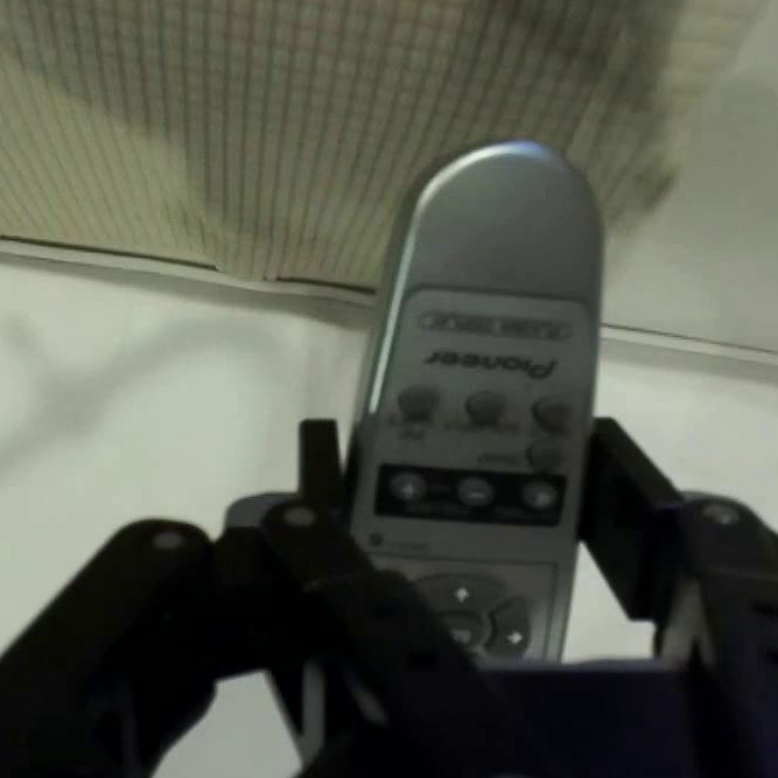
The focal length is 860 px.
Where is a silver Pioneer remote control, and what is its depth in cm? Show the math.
Location: (479, 370)
Edges: (362, 384), (591, 409)
Size in the image = √((591 − 362)² + (409 − 384)²) = 230 px
True size ≈ 4.1 cm
Distance from the camera = focal length × true size / size in the image = 860 × 4.1 / 230 = 15.3 cm
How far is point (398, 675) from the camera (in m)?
0.09
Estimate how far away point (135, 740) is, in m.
0.10
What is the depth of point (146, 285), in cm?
40.9
